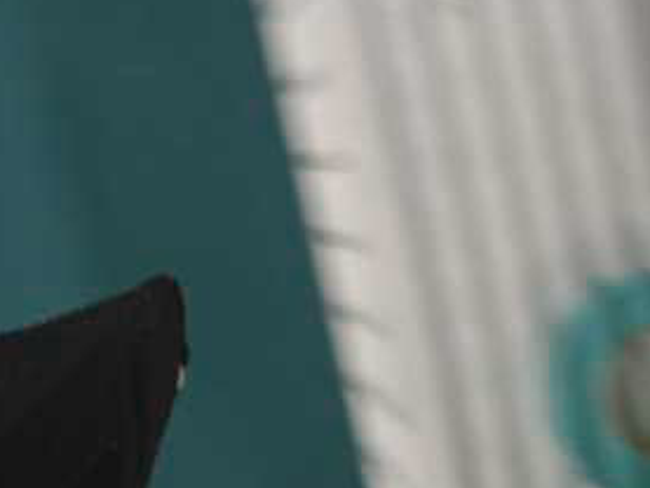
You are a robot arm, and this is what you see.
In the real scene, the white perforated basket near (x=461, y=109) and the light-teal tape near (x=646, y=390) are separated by 7.8 centimetres, point to point.
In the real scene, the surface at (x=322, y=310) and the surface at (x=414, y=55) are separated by 6.1 centimetres, point to point.
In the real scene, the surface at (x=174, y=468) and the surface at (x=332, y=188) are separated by 7.1 centimetres, point to point.
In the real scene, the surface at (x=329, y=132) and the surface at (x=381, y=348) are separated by 5.0 centimetres, point to point.
